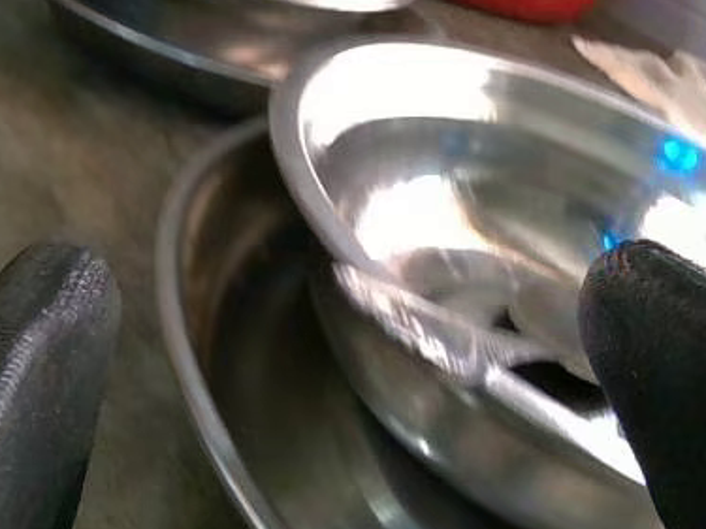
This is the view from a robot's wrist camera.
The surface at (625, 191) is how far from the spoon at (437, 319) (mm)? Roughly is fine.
124 mm.
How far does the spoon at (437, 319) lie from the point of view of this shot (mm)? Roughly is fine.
117 mm.
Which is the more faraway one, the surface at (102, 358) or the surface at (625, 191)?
The surface at (625, 191).
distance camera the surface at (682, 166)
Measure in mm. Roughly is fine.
217 mm.
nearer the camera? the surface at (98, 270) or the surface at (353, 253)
The surface at (98, 270).
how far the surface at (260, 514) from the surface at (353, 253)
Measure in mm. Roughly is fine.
45 mm.
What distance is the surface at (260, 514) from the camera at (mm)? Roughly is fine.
95 mm.
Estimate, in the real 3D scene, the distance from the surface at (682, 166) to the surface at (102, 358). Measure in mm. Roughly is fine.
179 mm.
